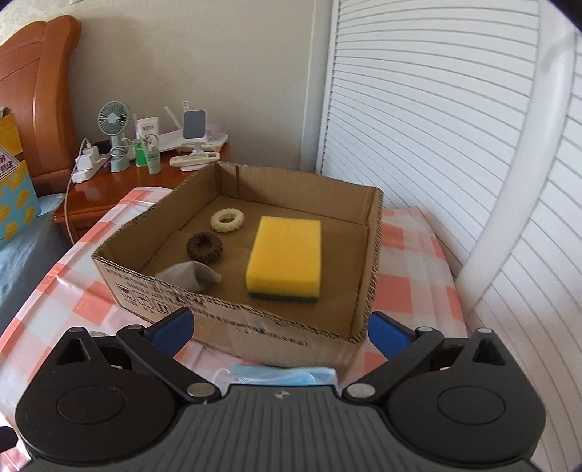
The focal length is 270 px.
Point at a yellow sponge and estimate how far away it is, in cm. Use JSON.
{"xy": [283, 269], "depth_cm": 25.5}
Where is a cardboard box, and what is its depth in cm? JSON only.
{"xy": [324, 332], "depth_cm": 16.9}
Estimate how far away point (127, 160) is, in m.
0.688
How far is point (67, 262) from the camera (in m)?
0.306
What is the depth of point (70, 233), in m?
0.521
